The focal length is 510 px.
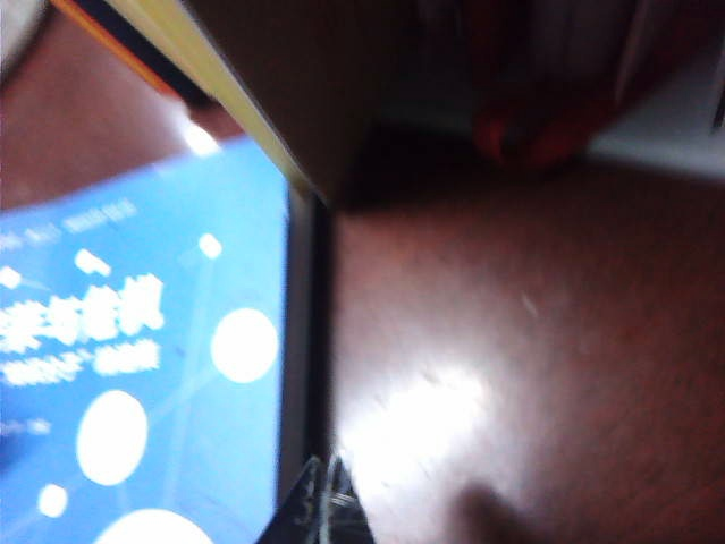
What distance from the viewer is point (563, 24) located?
129 mm

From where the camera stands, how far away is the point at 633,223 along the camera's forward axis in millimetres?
140

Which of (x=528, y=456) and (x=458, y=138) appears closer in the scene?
(x=528, y=456)

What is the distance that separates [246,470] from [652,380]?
0.110 meters

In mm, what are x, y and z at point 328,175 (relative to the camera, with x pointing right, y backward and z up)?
(-11, -171, 32)

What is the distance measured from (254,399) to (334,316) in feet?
0.116

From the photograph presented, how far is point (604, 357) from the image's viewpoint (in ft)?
0.432

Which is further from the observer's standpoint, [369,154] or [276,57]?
[369,154]

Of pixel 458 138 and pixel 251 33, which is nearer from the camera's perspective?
pixel 251 33

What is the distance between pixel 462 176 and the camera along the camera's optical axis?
16.6cm

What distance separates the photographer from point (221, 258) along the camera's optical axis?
6.92 inches

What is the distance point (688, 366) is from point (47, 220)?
240 mm

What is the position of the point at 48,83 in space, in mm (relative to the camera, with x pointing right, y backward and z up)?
(-177, -293, 106)

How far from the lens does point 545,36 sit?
5.34 inches

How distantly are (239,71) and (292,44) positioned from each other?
19mm

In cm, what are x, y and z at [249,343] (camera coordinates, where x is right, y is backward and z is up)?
(-3.5, -16.0, -2.2)

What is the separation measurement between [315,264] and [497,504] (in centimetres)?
9.1

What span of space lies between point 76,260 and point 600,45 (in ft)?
0.643

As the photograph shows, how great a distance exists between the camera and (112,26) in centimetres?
20.0

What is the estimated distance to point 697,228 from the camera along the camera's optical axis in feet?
0.436

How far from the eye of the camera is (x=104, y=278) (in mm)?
196
